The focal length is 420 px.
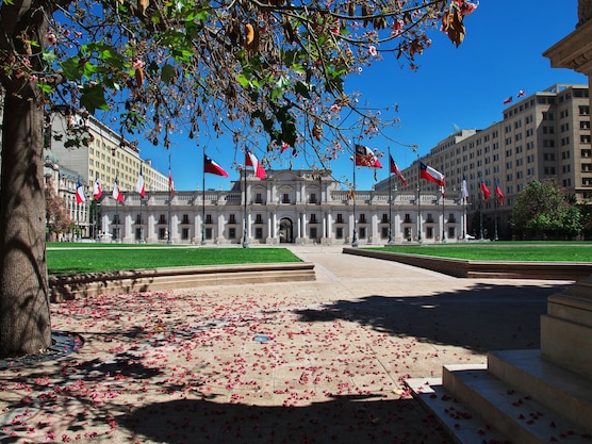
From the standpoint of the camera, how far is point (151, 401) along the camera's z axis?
395 cm

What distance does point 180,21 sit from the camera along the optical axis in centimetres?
477

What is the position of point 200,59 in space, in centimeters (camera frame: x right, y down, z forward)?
(-163, -279, 711)

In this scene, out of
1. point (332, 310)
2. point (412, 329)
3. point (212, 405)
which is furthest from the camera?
point (332, 310)

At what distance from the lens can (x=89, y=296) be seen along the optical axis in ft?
33.5

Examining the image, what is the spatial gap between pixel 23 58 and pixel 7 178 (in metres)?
1.56

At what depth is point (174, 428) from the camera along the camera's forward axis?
342 cm

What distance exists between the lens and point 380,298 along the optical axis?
1018cm

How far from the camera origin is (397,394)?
414cm

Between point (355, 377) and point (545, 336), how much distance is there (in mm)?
1965

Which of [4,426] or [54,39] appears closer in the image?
[4,426]

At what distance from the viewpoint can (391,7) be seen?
570 cm

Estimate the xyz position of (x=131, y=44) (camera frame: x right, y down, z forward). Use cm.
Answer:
(-236, -255, 596)

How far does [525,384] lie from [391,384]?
4.64 ft

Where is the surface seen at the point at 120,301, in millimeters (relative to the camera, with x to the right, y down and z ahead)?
(-4110, 1877, 9744)

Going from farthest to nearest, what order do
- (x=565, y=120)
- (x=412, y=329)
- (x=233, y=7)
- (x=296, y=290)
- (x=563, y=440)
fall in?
(x=565, y=120)
(x=296, y=290)
(x=412, y=329)
(x=233, y=7)
(x=563, y=440)

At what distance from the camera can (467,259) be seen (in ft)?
56.5

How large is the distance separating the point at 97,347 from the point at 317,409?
3.65 m

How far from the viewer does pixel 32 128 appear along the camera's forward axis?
546 centimetres

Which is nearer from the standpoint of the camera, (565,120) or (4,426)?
(4,426)

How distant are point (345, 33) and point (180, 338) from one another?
196 inches

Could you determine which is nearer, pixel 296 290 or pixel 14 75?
pixel 14 75

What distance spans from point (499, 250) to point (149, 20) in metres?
26.6
